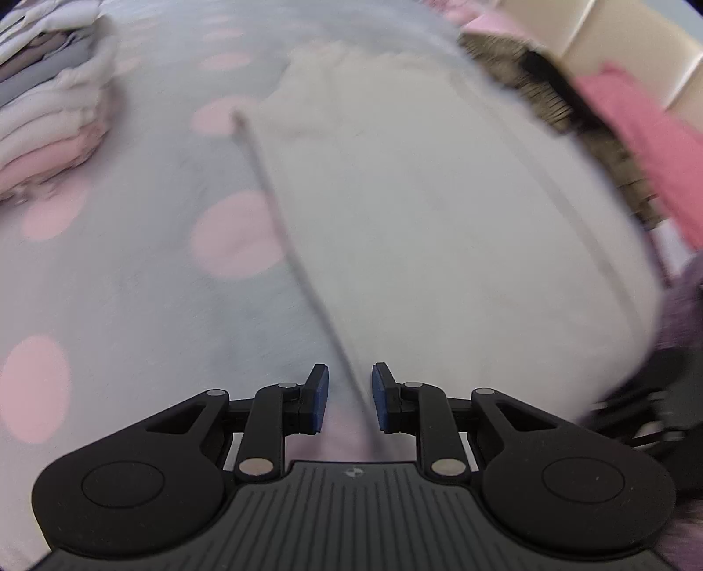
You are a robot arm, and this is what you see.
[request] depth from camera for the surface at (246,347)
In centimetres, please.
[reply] Maybe 17.1 centimetres.
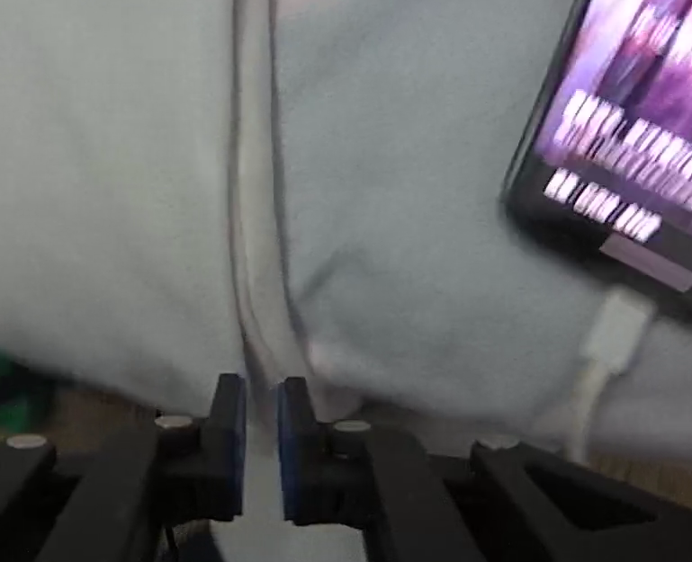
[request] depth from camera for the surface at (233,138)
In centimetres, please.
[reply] Maybe 15.9 centimetres.
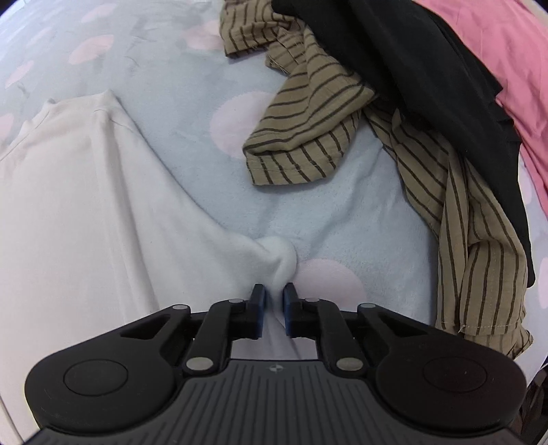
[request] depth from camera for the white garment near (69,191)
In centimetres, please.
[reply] Maybe 15.9 centimetres.
